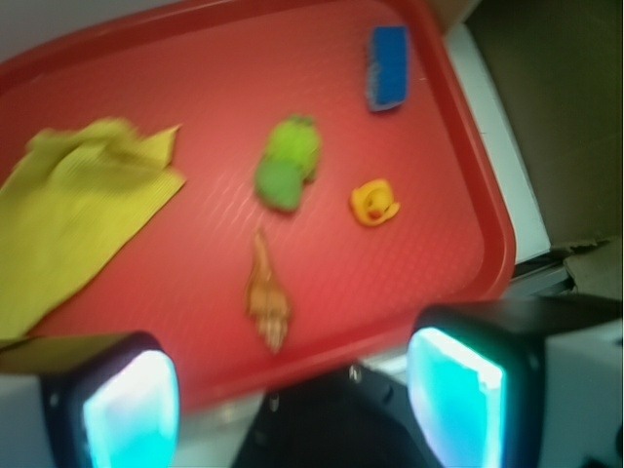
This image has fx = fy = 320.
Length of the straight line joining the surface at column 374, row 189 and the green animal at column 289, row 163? 2.6 inches
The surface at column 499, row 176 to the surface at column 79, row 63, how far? 14.2 inches
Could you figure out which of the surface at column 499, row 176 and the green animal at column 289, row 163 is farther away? the surface at column 499, row 176
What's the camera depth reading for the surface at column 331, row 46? 10.2 inches
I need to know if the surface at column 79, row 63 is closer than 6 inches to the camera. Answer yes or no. no
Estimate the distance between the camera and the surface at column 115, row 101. 9.6 inches
